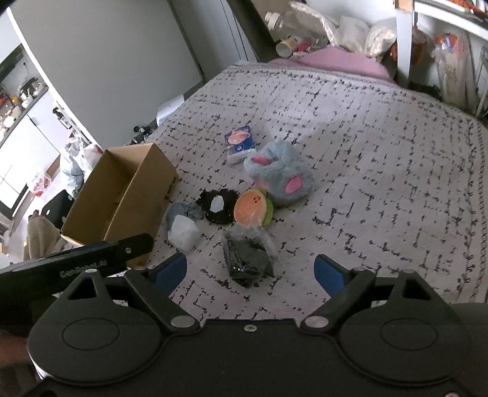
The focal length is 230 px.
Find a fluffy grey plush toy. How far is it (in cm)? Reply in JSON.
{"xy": [277, 168], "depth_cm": 26.7}
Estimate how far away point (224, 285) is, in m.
0.267
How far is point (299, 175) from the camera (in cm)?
25.9
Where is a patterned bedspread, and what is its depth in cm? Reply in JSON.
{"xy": [397, 160], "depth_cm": 28.4}
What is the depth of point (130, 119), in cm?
124.4
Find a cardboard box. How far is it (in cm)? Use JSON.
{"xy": [122, 200], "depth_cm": 28.4}
